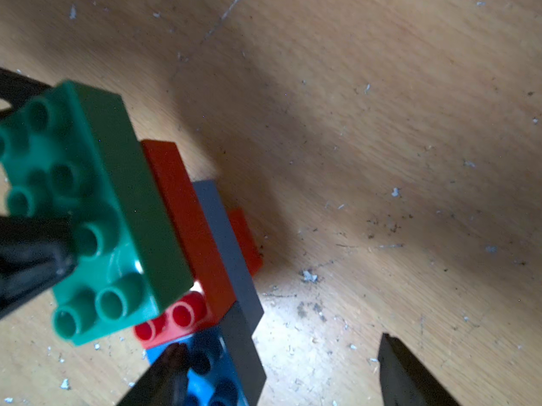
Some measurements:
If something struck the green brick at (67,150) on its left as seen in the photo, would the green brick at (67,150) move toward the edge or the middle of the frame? the middle
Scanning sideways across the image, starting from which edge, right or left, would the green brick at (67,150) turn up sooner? left
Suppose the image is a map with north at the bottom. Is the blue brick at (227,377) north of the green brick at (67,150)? yes
